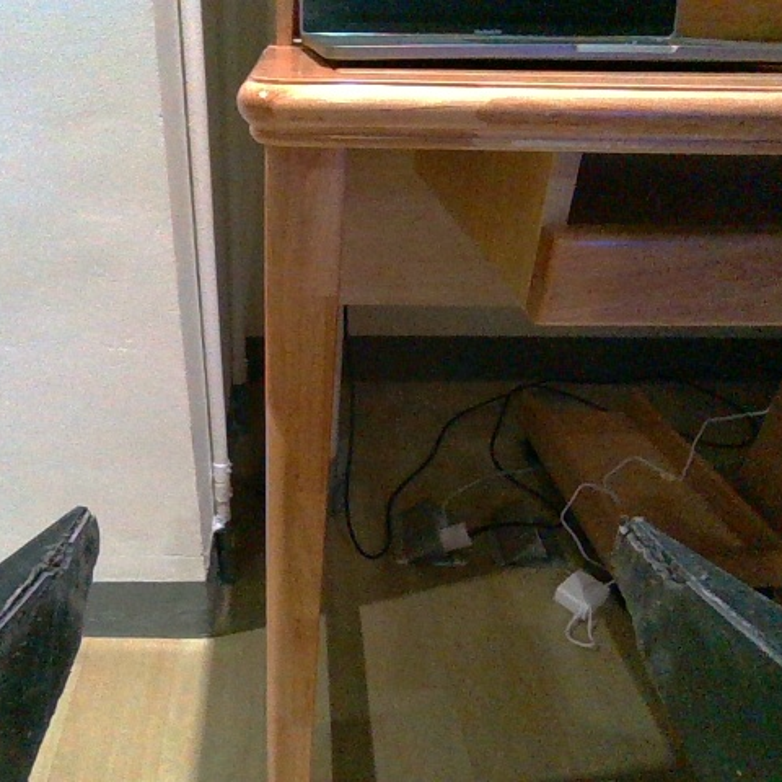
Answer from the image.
Input: How far must the jaws travel forward to reach the level of the desk leg near (303, 456)? Give it in centimetres. Round it. Number only.
Output: 24
